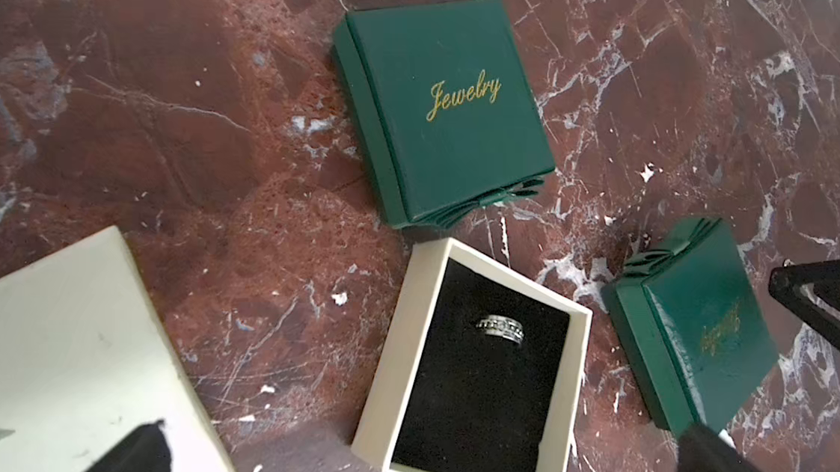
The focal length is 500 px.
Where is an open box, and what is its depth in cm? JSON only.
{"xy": [407, 351], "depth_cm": 20.1}
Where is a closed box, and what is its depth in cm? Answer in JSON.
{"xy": [446, 110], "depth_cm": 21.8}
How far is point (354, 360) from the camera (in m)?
0.213
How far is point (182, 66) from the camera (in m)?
0.202
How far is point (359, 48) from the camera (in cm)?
20.4
